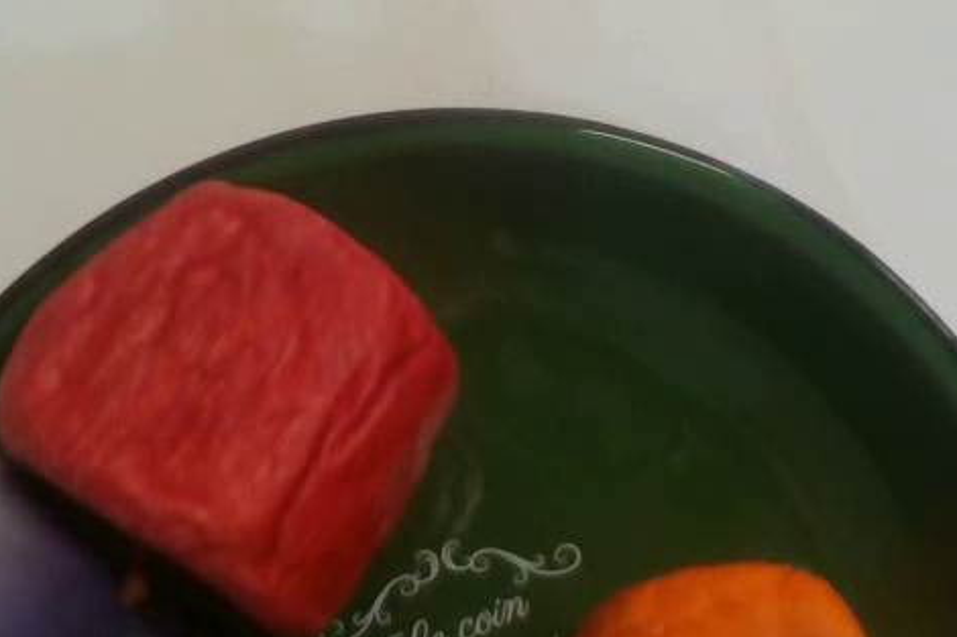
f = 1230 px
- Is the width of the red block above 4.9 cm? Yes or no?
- Yes.
